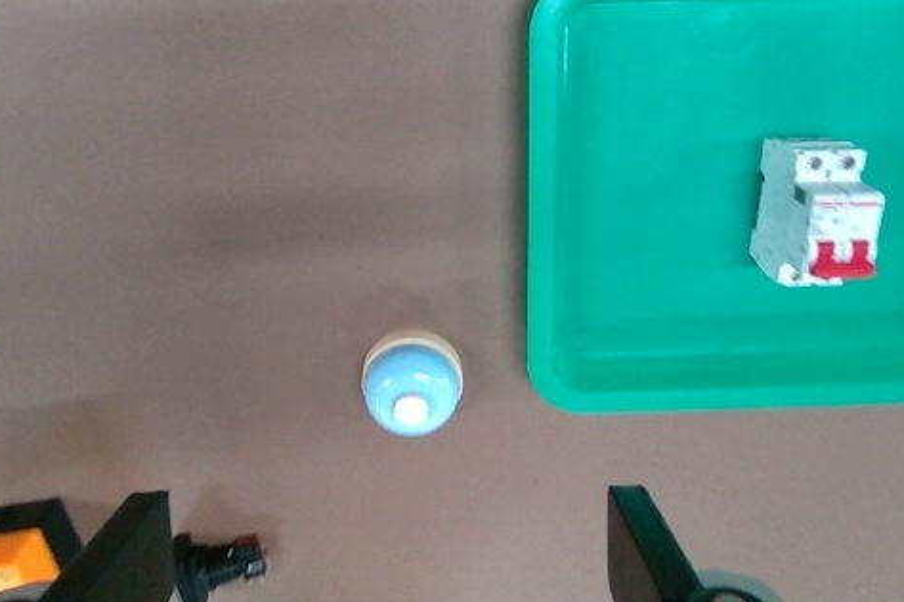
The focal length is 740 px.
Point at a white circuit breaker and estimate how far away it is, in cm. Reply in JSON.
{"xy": [818, 215], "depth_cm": 37.1}
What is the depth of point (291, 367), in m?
0.478
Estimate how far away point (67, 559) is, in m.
0.507
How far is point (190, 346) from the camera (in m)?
0.472
